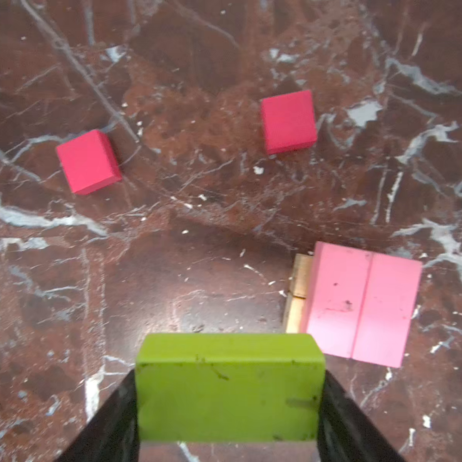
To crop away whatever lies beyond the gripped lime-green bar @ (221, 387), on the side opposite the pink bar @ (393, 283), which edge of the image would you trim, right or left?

Left.

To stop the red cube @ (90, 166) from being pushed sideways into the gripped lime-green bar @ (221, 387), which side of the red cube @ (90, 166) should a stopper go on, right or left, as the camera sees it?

Right.

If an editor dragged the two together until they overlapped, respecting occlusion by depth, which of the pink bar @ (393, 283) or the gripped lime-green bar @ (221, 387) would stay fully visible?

The gripped lime-green bar.

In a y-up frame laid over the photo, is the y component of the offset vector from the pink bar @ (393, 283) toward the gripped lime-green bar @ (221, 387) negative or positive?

Negative.

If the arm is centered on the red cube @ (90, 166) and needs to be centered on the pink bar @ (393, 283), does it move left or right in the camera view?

Right.

